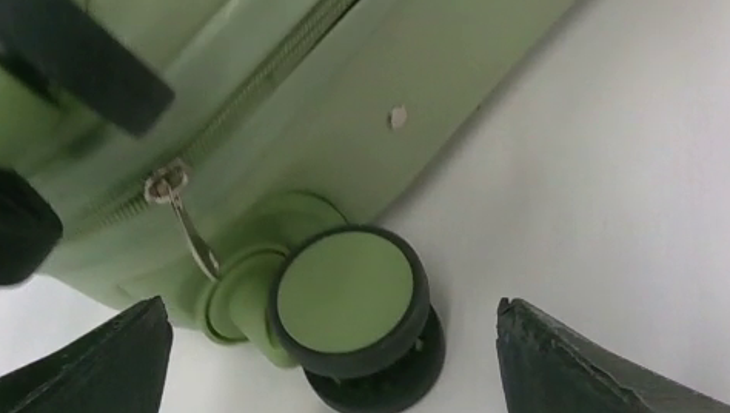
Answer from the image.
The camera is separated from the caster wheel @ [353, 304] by 211 mm.
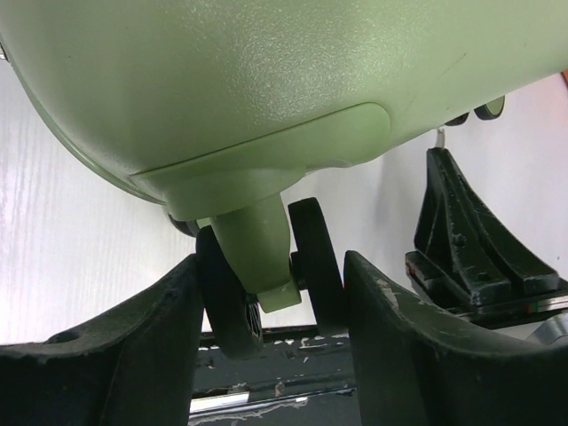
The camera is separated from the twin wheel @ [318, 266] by 133 mm.
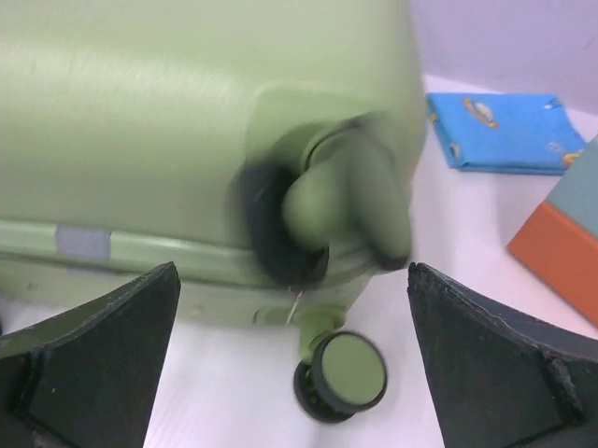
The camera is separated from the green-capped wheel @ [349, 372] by 264 mm.
